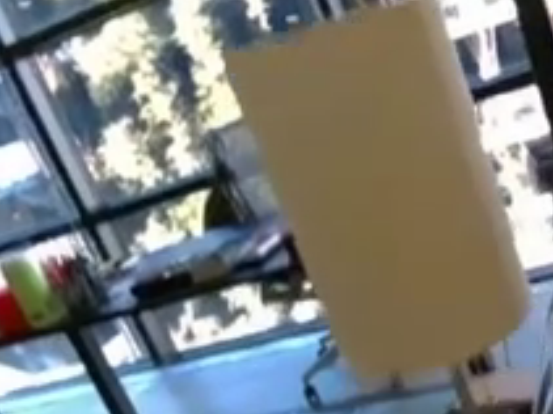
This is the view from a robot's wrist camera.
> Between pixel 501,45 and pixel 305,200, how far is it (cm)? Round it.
276 cm
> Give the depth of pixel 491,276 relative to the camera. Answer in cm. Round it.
59 cm
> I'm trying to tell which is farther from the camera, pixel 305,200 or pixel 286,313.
pixel 286,313
